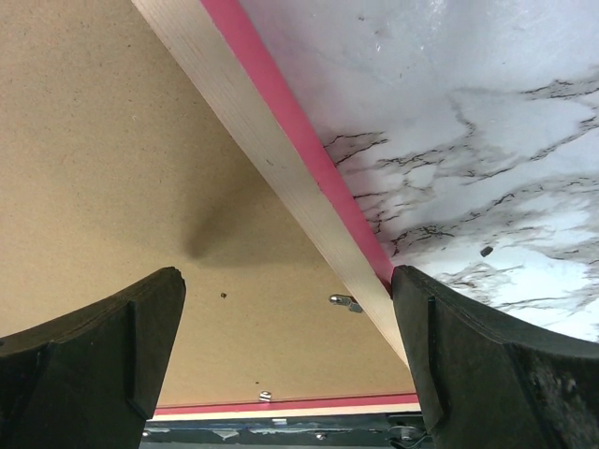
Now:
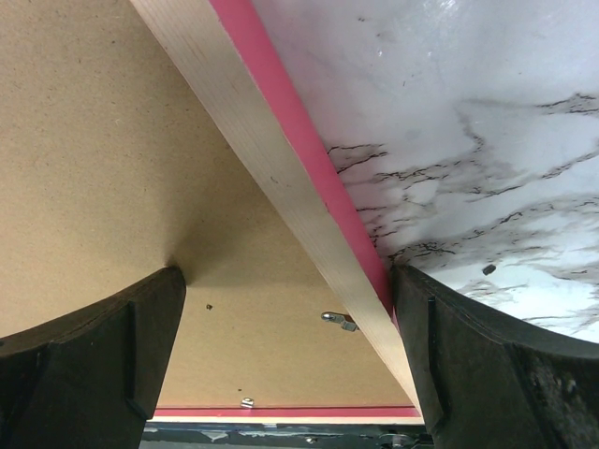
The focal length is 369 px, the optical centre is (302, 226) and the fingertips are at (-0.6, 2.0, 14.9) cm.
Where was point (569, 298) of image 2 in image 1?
[564, 279]
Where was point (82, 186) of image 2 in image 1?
[105, 181]
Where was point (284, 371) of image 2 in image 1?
[298, 360]
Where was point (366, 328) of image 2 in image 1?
[372, 310]
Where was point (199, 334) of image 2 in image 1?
[215, 324]
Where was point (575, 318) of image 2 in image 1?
[571, 299]
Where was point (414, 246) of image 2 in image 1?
[415, 230]
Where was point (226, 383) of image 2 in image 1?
[244, 376]
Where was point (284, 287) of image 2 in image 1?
[293, 271]
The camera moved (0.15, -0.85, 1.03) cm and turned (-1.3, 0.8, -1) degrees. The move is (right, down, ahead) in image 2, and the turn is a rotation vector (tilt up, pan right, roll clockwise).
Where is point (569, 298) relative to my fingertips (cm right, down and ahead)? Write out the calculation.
In image 1: (564, 279)
Lens distortion: small
Without the rotation = (564, 279) rotated by (1.3, -0.8, 1) degrees = (555, 274)
Disparity in y = 274 - 298 = -24 px
Pixels from centre = 274 - 226 = 48 px
Depth = (focal length * move down - pixels from centre * move ahead) / disparity = (369 * (-0.85) - 48 * 1.03) / (-24) = (-313.65 - 49.44) / (-24) = -363.09 / (-24) = 15.1 cm
Right of the camera ≈ 11.1 cm
Down from the camera ≈ 3.0 cm
From the fingertips = (right, down, depth) - fingertips = (11.1, 3.0, 15.1) - (-0.6, 2.0, 14.9) = (11.7, 1.0, 0.2) cm
Between the fingers? no
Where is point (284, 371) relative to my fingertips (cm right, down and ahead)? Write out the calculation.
In image 1: (298, 360)
Lens distortion: small
Without the rotation = (298, 360) rotated by (1.3, -0.8, 1) degrees = (291, 351)
Disparity in y = 351 - 371 = -20 px
Pixels from centre = 351 - 226 = 125 px
Depth = (focal length * move down - pixels from centre * move ahead) / disparity = (369 * (-0.85) - 125 * 1.03) / (-20) = (-313.65 - 128.75) / (-20) = -442.4 / (-20) = 22.1 cm
Right of the camera = (x - centre x) * depth / focal length = (284 - 302) * 22.1 / 369 = -1.1 cm
Down from the camera = (y - centre y) * depth / focal length = (371 - 226) * 22.1 / 369 = 8.7 cm
From the fingertips = (right, down, depth) - fingertips = (-1.1, 8.7, 22.1) - (-0.6, 2.0, 14.9) = (-0.5, 6.7, 7.2) cm
Between the fingers? no
